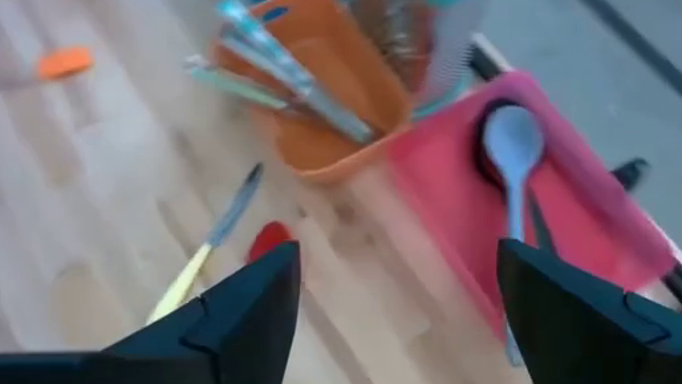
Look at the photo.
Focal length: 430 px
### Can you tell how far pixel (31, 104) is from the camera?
Estimated at 52.9 centimetres.

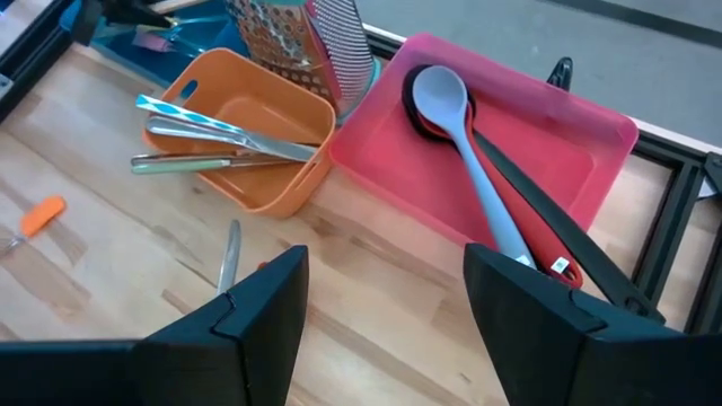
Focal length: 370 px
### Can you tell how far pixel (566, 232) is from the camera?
Estimated at 31.1 centimetres.

